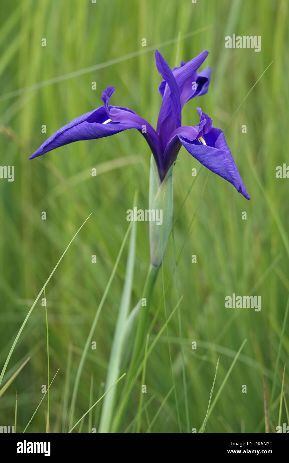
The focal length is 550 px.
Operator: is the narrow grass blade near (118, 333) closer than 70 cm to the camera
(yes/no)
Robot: Yes.
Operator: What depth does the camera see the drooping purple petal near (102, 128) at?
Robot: Approximately 27.3 cm.
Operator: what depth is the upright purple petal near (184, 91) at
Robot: Approximately 32.1 cm.
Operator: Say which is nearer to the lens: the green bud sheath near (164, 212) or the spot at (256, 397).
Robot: The green bud sheath near (164, 212).
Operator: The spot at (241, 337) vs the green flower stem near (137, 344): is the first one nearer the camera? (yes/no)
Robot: No.
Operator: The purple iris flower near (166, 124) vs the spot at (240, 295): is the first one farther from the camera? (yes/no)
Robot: No.
